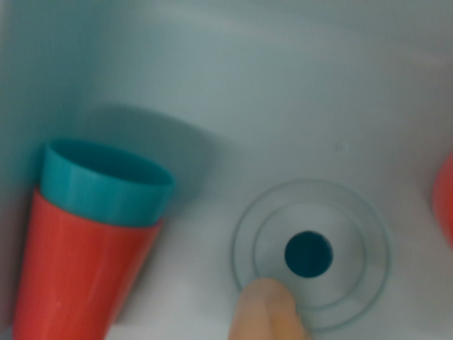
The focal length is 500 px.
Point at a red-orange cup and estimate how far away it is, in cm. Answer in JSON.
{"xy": [76, 281], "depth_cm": 15.7}
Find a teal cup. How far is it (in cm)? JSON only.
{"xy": [104, 182], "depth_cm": 14.7}
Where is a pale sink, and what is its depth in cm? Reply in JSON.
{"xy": [230, 89], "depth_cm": 18.1}
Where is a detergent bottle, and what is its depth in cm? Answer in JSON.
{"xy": [268, 338], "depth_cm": 14.2}
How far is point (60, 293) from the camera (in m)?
0.16
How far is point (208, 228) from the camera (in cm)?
18.9
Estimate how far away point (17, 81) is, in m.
0.14
